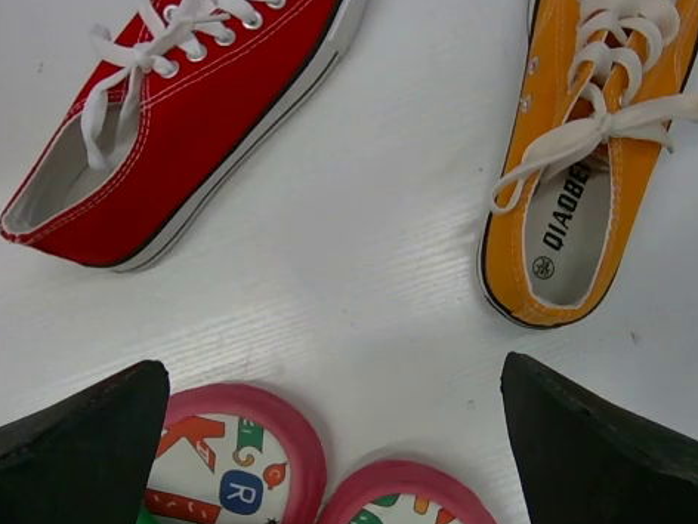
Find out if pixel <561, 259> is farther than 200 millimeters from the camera Yep.
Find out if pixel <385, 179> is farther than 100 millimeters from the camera Yep.
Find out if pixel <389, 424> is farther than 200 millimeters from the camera Yep.
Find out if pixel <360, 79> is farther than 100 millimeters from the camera Yep.
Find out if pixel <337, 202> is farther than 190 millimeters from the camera Yep.
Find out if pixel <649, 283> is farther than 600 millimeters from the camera Nope.
